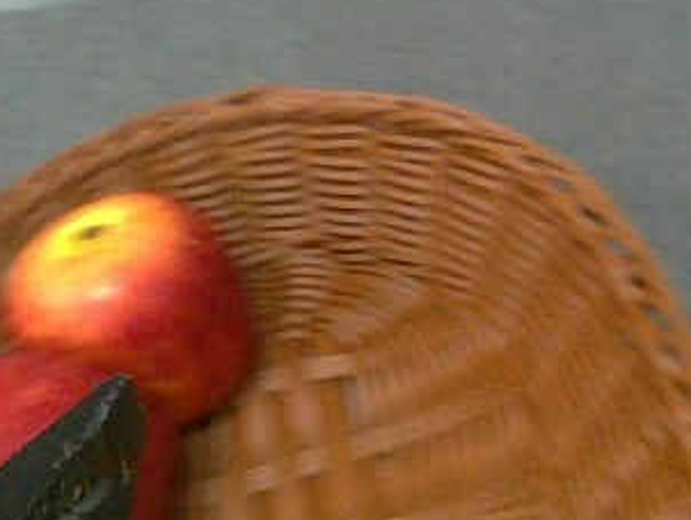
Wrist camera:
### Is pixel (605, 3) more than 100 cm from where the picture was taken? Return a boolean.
false

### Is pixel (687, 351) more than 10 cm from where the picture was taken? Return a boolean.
true

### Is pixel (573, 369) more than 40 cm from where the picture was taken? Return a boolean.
false

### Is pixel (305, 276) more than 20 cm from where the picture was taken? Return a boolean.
true

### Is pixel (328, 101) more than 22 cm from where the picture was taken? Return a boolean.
true

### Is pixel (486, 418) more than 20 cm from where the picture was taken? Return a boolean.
true

